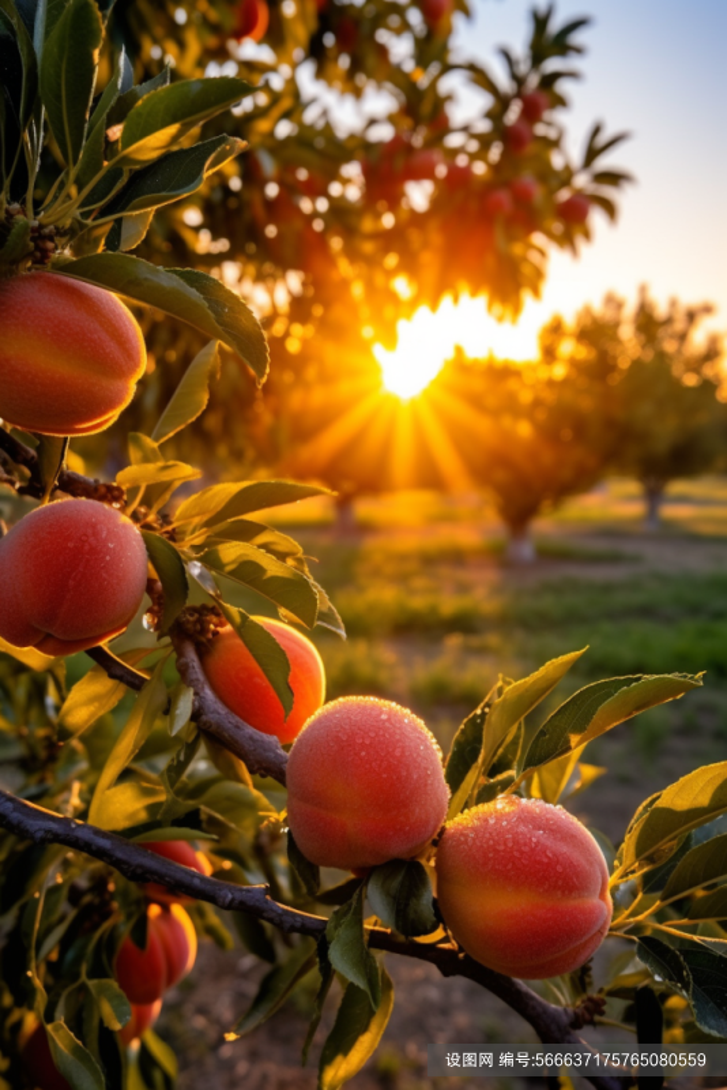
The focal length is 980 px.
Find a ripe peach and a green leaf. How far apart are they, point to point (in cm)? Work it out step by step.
Ripe peach: pixel (523, 887), depth ≈ 40.7 cm
Green leaf: pixel (180, 300), depth ≈ 37.9 cm
Offset in the image plane ≈ 27.3 cm
Depth offset = 40.7 − 37.9 = 2.8 cm
Straight-line distance = √(offset in the image plane² + depth offset²) = √(27.3² + 2.8²) = 27.4 cm
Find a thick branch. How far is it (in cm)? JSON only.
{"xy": [226, 720], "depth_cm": 44.7}
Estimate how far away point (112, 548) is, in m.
0.431
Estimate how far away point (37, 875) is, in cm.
54.2
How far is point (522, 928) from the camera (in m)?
0.401
